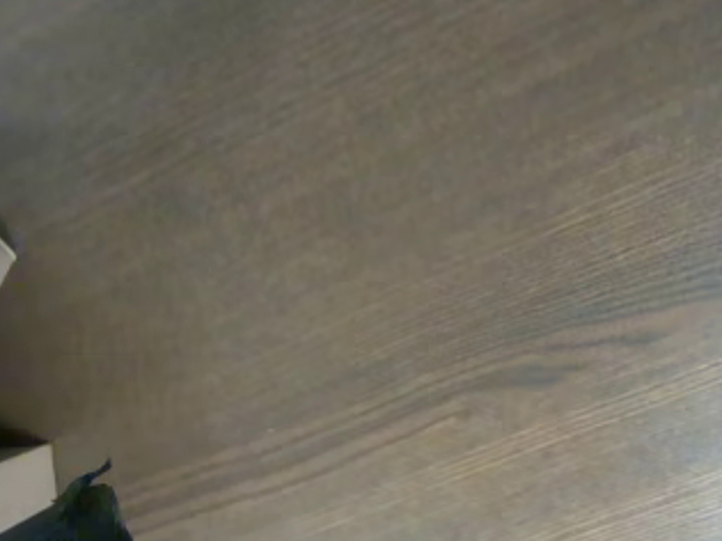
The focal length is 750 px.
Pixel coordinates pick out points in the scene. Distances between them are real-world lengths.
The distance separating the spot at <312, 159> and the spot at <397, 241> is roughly 0.061 metres.
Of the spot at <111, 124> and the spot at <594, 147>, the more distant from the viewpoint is the spot at <111, 124>.
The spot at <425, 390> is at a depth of 0.374 metres.
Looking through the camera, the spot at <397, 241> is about 0.373 metres away.
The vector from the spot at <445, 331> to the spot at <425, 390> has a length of 0.032 metres.
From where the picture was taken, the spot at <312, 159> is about 0.385 metres away.
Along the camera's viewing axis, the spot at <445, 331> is 0.368 metres out.
